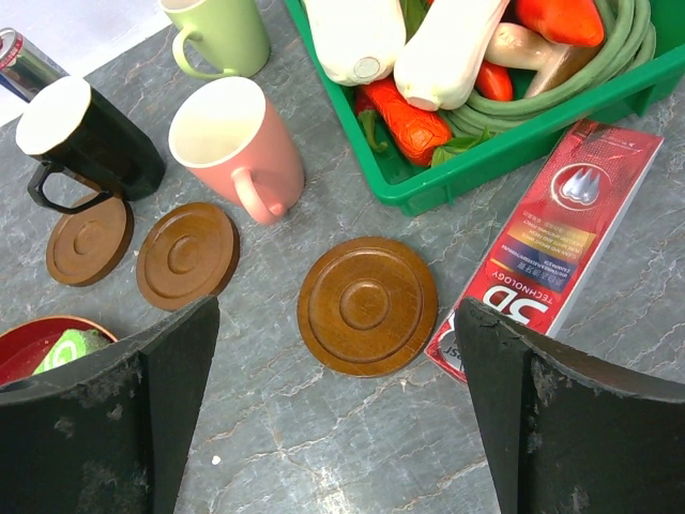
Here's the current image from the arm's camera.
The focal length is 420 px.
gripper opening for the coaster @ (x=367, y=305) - 10.8cm
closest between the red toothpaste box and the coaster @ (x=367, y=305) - The red toothpaste box
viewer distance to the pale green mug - 40.8cm
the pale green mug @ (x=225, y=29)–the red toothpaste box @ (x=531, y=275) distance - 36.2cm
